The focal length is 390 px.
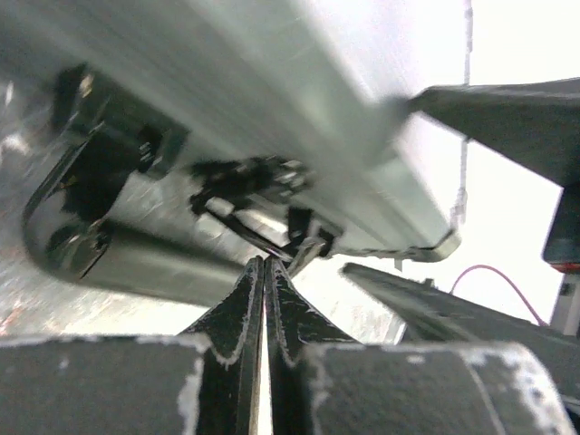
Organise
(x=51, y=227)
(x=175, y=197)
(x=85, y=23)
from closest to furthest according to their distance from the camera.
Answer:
(x=85, y=23)
(x=51, y=227)
(x=175, y=197)

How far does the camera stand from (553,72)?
1.801 feet

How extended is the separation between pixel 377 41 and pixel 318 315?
9.5 centimetres

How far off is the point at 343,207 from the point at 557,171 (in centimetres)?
9.1

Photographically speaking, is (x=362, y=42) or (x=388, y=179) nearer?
(x=362, y=42)

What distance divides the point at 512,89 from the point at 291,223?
10.8 cm

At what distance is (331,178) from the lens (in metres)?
0.151

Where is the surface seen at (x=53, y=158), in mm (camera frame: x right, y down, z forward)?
(-86, -22, 137)

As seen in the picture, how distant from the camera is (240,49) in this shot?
0.277 ft

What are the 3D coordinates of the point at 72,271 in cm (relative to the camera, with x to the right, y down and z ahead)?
(-7.2, 1.8, 12.6)

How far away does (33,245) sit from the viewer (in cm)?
11.5

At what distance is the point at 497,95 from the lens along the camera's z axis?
148 millimetres

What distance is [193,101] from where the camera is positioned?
0.108m

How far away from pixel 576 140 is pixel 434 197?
0.062m

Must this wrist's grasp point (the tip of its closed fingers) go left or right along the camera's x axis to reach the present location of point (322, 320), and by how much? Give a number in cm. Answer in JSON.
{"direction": "right", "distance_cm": 1.7}

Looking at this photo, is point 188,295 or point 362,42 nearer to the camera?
point 362,42

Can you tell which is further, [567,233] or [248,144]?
[567,233]

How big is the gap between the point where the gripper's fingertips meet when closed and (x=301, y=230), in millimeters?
51

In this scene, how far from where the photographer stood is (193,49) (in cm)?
8.6

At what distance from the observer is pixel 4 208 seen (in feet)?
0.404

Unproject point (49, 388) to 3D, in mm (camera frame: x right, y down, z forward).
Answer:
(-19, 14, 30)

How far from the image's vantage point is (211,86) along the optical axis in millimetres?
99

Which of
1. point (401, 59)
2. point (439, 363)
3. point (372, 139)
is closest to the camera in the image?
point (439, 363)

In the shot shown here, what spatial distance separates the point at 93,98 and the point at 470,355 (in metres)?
0.102

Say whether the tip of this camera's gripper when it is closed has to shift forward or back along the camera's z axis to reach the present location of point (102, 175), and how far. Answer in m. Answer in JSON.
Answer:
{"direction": "back", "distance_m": 0.036}

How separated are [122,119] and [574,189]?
18.1 centimetres

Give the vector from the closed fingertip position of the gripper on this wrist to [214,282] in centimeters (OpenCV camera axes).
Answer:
(-2.4, 1.0, 2.5)
